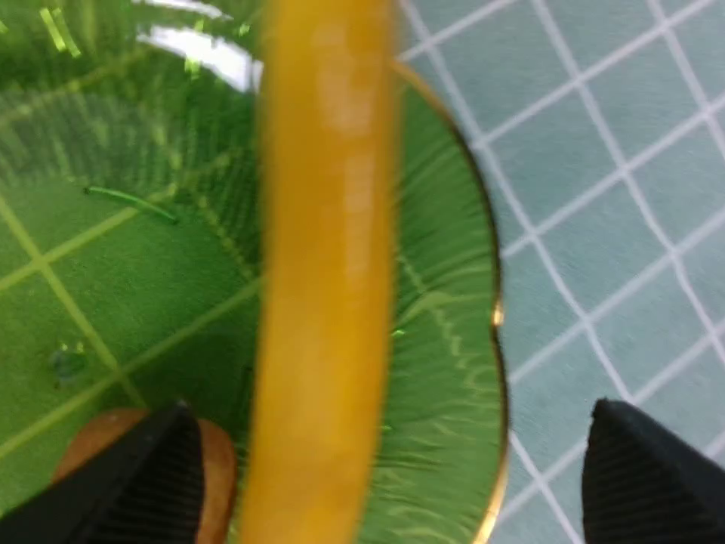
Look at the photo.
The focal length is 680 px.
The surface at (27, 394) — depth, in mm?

approximately 195 mm

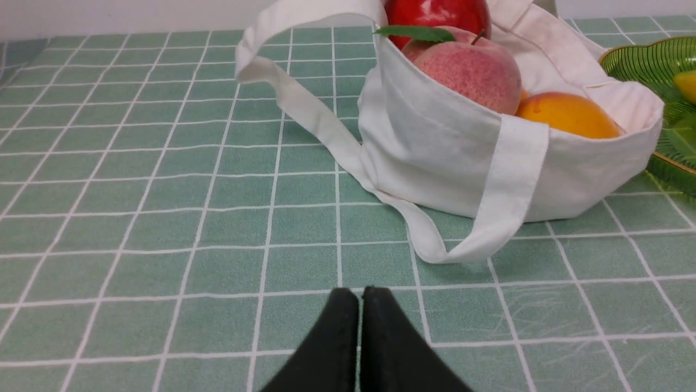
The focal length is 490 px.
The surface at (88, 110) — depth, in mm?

approximately 446 mm

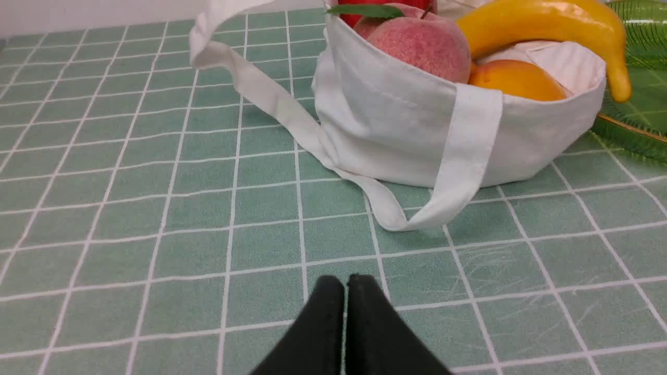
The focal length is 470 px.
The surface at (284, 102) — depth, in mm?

approximately 388 mm

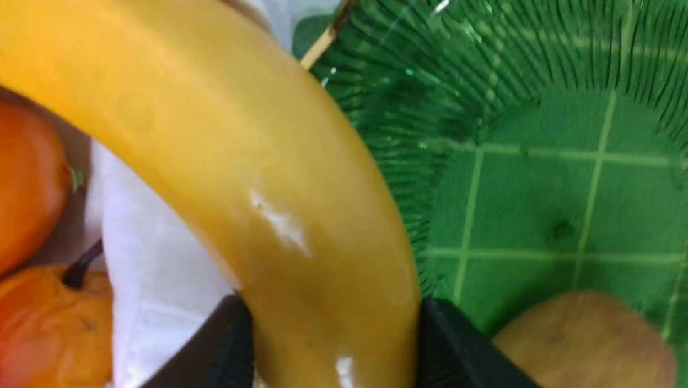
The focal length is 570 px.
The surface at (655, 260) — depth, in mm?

approximately 227 mm

